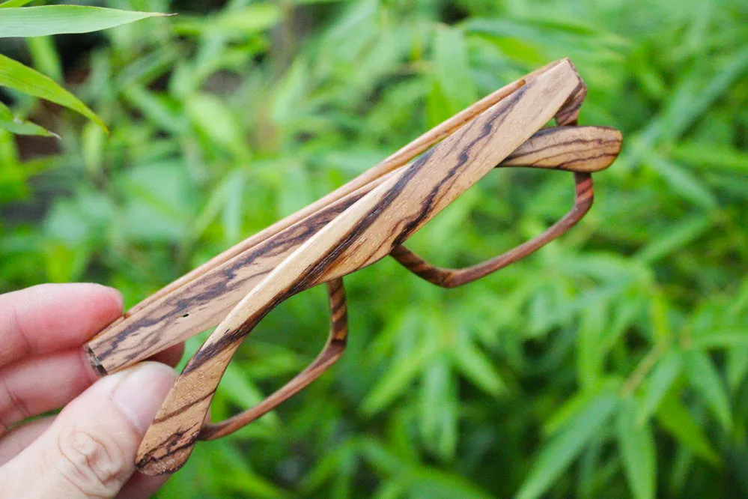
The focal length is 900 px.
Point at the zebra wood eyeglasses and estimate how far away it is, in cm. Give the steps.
Pixel: (350, 250)
Opposite edges: (103, 374), (582, 97)
Size in pixels = sqrt((582 - 103)^2 + (374 - 97)^2) = 553 px
Actual size ≈ 13.5 cm
Distance from the camera = focal length * actual size / size in pixels = 900 * 13.5 / 553 = 22.0 cm
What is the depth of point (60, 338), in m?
0.26
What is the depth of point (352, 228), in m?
0.21
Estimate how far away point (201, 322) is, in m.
0.22
